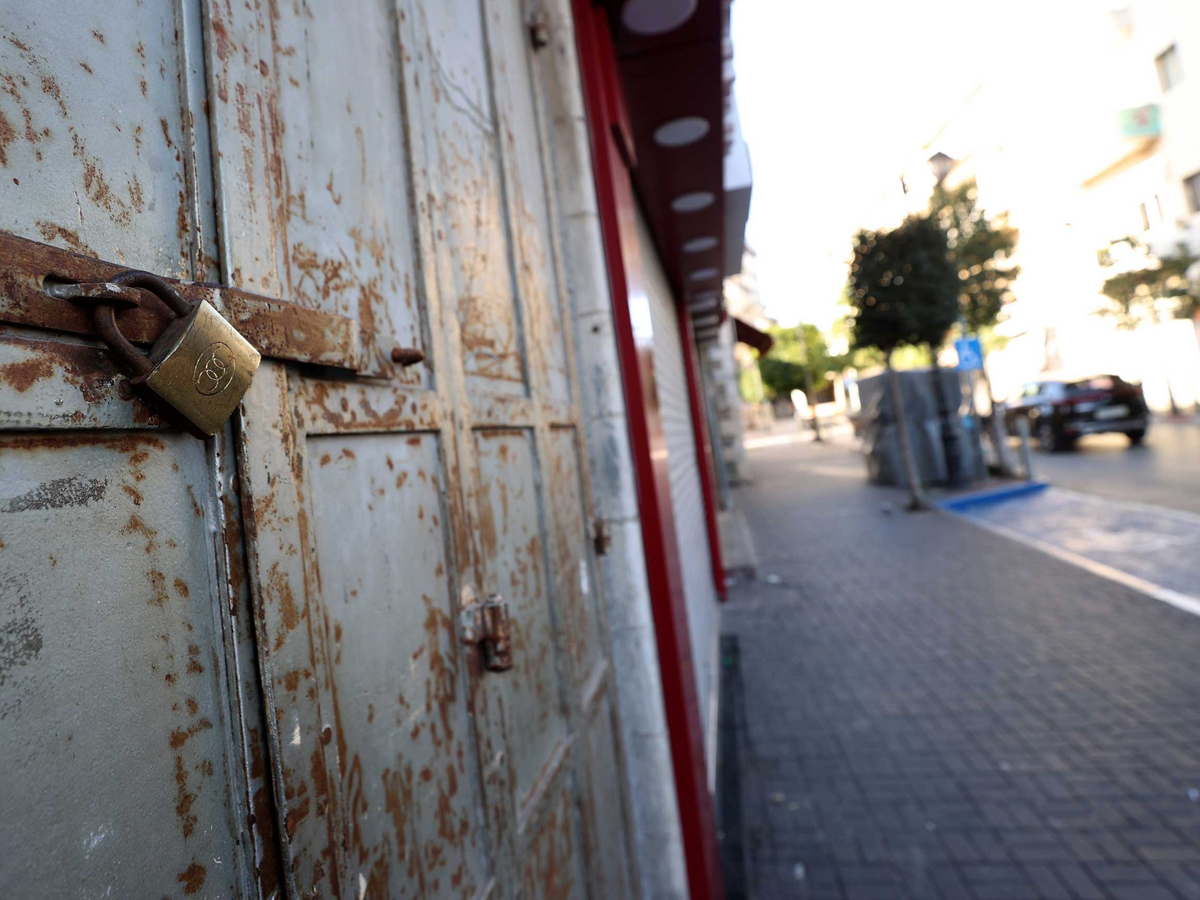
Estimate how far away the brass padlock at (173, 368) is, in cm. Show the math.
Edge pixels: (95, 305), (238, 405)
True span ~ 14.9 cm
Apparent span = sqrt((238 - 95)**2 + (405 - 305)**2) = 174 px
Focal length ~ 730 px
Distance from the camera = focal length * true span / apparent span = 730 * 14.9 / 174 = 62.5 cm
